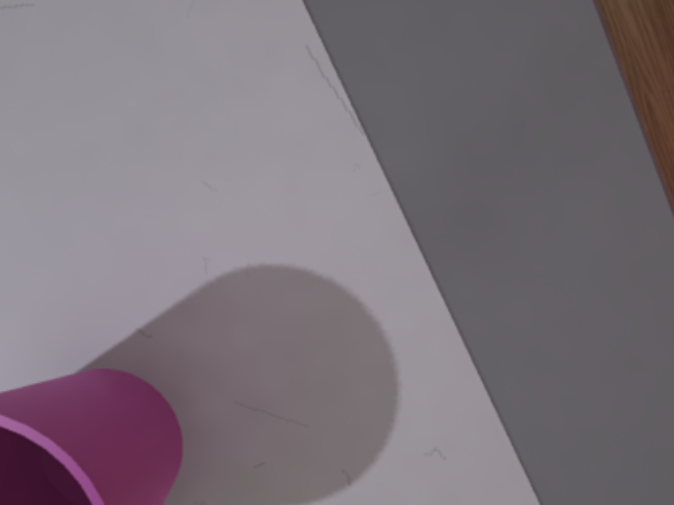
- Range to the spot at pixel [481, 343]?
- 12.5in
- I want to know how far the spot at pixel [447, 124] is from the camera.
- 12.3in
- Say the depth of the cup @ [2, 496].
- 12.5in
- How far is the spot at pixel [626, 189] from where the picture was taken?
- 12.0in
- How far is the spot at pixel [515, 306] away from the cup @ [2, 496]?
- 7.7in
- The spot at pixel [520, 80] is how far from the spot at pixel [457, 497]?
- 6.0in
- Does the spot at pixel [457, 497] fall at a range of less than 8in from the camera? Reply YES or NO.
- NO
